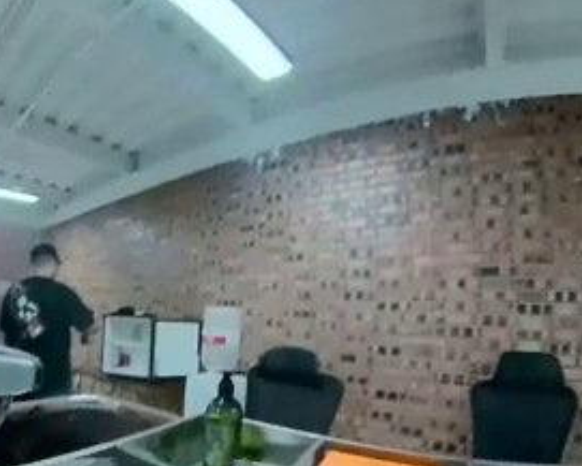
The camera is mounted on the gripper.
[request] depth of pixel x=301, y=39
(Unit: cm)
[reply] Around 271 cm.
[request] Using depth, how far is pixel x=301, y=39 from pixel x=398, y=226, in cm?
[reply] Somewhere around 168 cm.
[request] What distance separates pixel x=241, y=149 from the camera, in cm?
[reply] About 349 cm from the camera.
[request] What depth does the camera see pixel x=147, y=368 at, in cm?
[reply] Maybe 263 cm.
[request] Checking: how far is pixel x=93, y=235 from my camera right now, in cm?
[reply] The depth is 444 cm.
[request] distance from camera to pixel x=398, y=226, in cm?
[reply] About 266 cm from the camera.
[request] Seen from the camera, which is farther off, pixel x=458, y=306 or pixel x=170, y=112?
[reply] Pixel x=170, y=112, by depth.
